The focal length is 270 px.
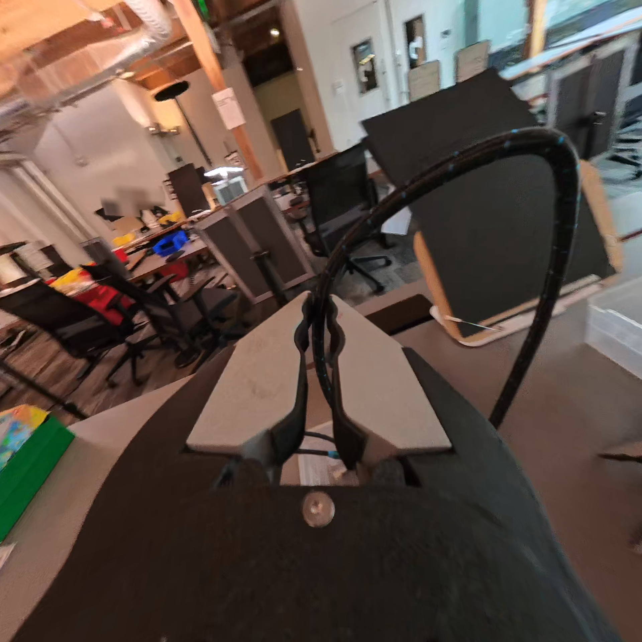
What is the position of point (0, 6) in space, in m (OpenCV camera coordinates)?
(-3.709, -3.640, 3.118)

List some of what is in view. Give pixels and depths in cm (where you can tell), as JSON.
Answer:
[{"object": "dark board", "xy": [486, 225], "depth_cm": 47.2}, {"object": "table", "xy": [555, 399], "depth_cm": 44.0}, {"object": "black braided HDMI cable", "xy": [542, 139]}, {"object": "green box", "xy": [31, 462], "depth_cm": 68.6}]

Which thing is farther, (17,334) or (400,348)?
(17,334)

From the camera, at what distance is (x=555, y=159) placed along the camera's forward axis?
91 millimetres

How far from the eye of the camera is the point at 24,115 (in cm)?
420.2

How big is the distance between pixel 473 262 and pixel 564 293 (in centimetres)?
16.6

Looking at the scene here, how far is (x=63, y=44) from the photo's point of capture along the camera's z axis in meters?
3.645

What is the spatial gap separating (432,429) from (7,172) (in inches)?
318.62

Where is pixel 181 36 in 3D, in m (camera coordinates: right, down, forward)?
(-2.395, -4.866, 4.609)

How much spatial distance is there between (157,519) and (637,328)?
0.585 m

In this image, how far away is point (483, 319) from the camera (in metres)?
0.475

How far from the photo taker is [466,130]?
497mm

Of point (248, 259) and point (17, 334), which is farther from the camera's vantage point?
point (17, 334)

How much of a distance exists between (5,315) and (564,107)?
3.985 metres

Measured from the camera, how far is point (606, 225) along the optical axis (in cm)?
46.8

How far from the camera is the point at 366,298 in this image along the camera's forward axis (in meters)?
2.154

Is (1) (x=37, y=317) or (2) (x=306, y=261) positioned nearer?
(2) (x=306, y=261)

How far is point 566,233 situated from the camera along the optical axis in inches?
4.13
